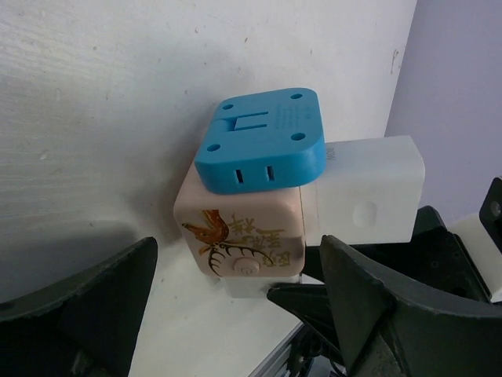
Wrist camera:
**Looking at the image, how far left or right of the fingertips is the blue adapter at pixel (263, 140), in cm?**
1.1 to the right

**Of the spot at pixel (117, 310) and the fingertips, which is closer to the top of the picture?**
the fingertips

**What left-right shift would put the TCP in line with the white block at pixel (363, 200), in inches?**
2.2 to the right

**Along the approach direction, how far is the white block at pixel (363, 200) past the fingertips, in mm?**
7

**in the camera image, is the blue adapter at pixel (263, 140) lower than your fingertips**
no

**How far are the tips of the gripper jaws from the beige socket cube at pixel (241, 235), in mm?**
15

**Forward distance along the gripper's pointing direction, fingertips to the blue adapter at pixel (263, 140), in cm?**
1.4

